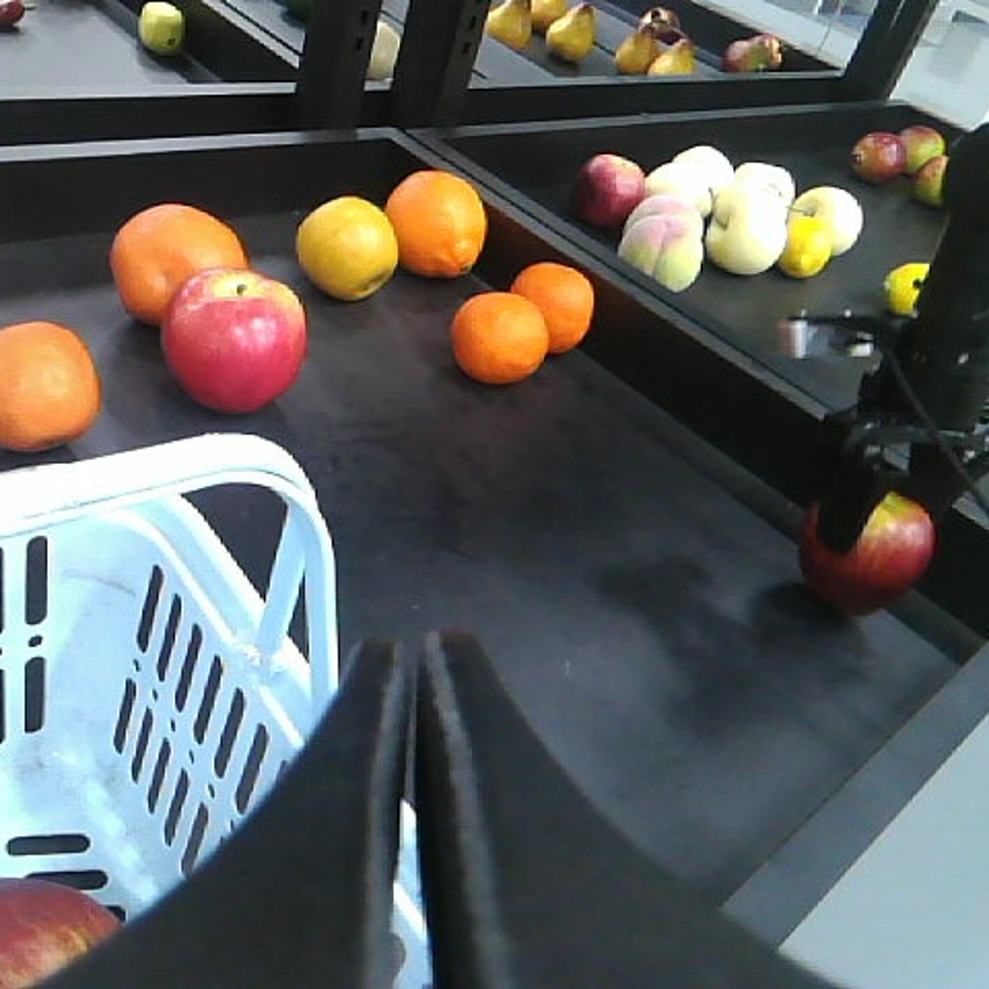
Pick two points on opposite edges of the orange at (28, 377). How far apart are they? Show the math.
Actual size ≈ 7.1 cm
Edge pixels: (11, 327), (51, 446)
Apparent size = √((51 − 11)² + (446 − 327)²) = 126 px
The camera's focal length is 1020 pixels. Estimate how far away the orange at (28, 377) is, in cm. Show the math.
Depth = focal length × actual size ÷ apparent size = 1020 × 7.1 ÷ 126 = 57.5 cm
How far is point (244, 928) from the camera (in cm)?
6.4
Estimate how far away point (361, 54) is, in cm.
95.3
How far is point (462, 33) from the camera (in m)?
1.012
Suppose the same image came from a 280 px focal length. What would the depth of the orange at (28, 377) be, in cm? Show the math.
Depth = focal length × actual size ÷ apparent size = 280 × 7.1 ÷ 126 = 15.8 cm
